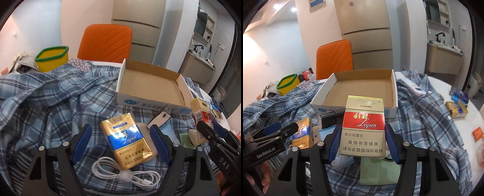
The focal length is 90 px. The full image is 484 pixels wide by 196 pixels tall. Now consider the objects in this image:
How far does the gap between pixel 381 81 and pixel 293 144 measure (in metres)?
0.338

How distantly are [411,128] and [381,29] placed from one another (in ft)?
3.157

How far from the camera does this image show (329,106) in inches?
8.90

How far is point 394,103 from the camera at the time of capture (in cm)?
21.9

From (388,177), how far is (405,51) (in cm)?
137.5

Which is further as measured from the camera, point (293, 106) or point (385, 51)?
point (385, 51)

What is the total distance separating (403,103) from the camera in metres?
0.245

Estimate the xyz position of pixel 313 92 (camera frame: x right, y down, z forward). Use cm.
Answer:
(-22.2, -4.0, 36.5)

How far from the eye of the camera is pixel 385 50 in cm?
87.4

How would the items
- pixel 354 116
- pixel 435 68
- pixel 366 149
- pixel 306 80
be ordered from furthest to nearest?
pixel 306 80 → pixel 435 68 → pixel 354 116 → pixel 366 149

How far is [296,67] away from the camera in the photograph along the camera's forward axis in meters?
2.409

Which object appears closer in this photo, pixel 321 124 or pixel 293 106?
pixel 321 124

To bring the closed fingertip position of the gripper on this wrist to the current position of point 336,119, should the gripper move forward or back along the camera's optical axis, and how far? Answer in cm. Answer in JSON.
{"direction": "forward", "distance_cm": 5.4}

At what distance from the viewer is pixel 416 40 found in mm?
782

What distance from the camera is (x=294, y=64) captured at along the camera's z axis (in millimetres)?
2266

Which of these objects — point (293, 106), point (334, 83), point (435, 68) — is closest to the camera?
point (293, 106)

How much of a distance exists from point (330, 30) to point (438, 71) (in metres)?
1.792

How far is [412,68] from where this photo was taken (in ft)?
3.405

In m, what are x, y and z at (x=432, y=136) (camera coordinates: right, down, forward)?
(0.143, 0.072, 0.143)

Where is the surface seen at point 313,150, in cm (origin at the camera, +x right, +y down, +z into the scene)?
(-4.3, 4.2, 6.3)

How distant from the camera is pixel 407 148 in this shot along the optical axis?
67 mm

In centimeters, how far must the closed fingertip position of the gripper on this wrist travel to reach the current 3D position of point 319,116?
9.4

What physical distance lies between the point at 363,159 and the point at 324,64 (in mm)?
690

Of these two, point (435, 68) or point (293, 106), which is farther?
point (435, 68)

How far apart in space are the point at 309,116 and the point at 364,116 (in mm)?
237

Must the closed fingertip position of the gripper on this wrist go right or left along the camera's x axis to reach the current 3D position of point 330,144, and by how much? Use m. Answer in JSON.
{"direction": "left", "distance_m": 0.031}

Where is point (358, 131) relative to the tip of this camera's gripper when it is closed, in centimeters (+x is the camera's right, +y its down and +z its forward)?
(-0.7, 0.0, -2.0)
